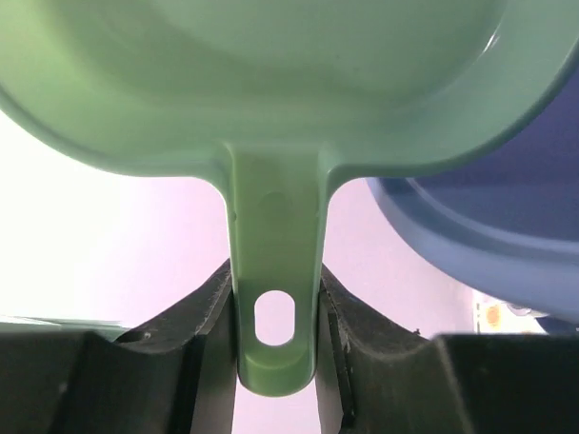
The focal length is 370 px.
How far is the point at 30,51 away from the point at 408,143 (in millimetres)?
96

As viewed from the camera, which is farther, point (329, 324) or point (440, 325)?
point (440, 325)

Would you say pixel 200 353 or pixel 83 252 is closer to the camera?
pixel 200 353

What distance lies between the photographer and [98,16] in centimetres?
10.0

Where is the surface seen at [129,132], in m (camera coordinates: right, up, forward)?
(-0.042, 0.022, 0.096)

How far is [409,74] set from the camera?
0.353ft

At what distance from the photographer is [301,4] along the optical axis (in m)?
0.10

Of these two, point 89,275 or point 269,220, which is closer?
point 269,220

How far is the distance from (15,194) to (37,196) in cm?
3.7

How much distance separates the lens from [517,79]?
3.61 inches

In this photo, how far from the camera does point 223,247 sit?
22.69 inches

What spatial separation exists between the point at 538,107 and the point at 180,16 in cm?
9.3

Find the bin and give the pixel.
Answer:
(516, 207)

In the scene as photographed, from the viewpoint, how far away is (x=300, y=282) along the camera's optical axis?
0.11 m

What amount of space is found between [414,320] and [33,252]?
604 mm

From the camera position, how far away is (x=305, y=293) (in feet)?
0.35

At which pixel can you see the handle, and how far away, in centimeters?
(274, 265), 10.5 centimeters

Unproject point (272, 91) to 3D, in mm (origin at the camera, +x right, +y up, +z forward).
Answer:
(-5, 36, 108)

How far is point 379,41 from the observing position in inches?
4.13
